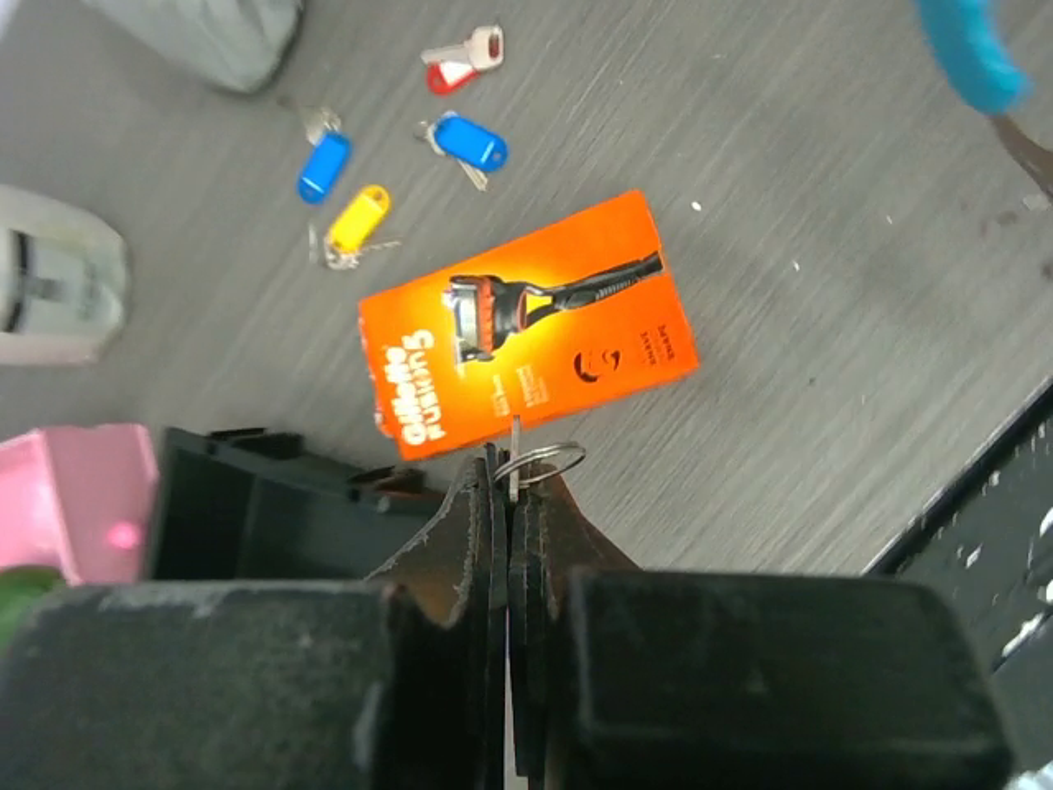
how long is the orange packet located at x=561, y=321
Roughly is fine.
~7 in
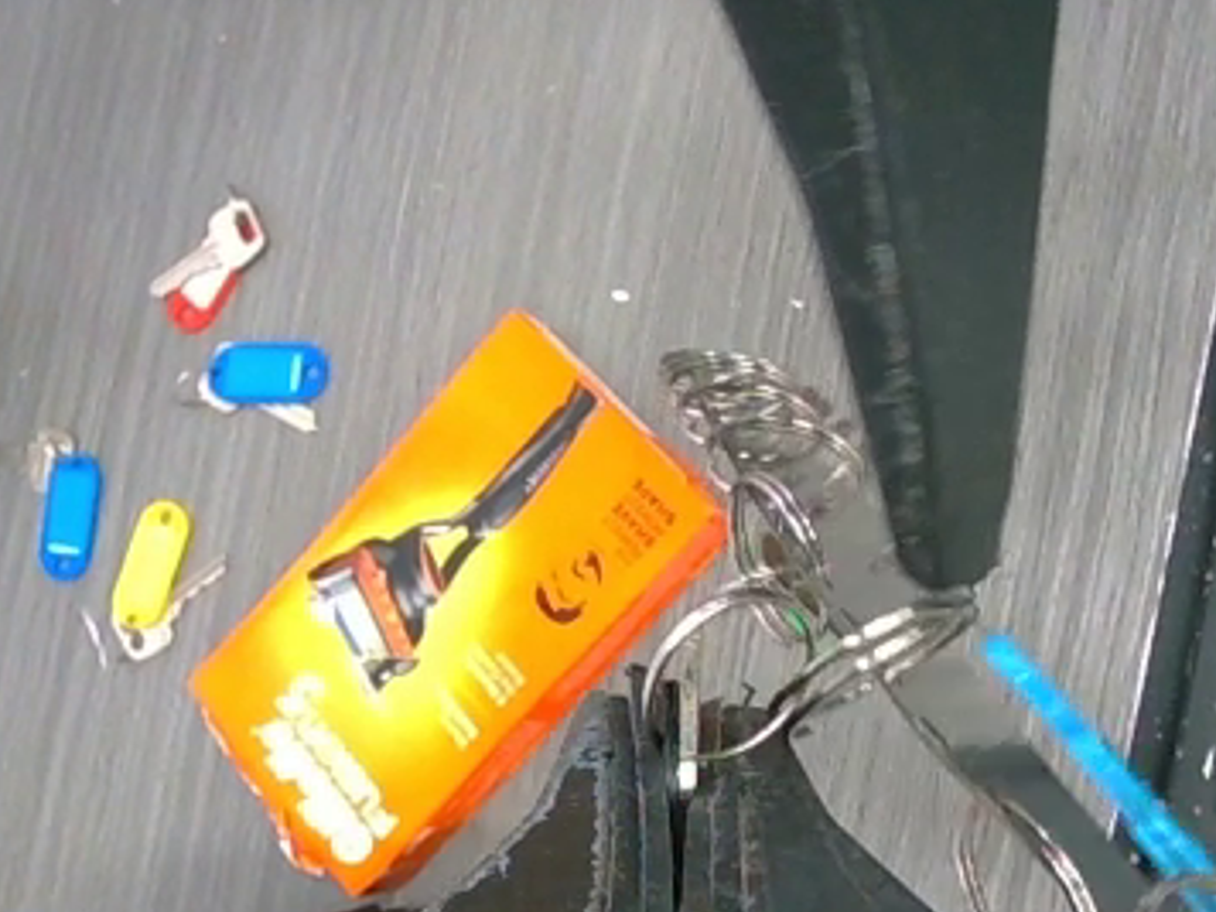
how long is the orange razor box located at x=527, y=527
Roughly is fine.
~7 in
